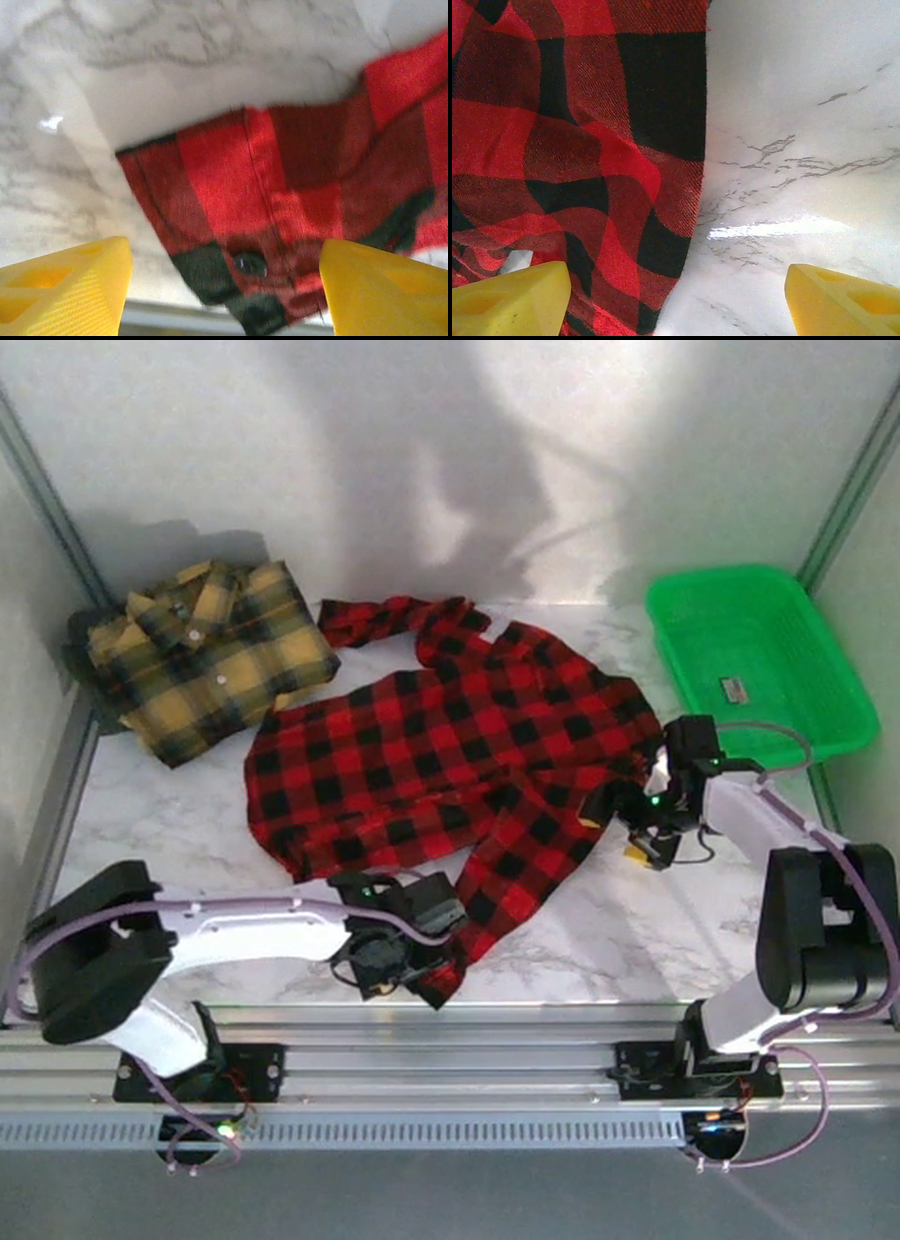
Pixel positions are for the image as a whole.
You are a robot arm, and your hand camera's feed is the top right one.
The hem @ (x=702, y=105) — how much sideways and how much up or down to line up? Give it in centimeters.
right: 1 centimetre, then up: 5 centimetres
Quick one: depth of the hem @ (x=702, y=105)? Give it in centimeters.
9 centimetres
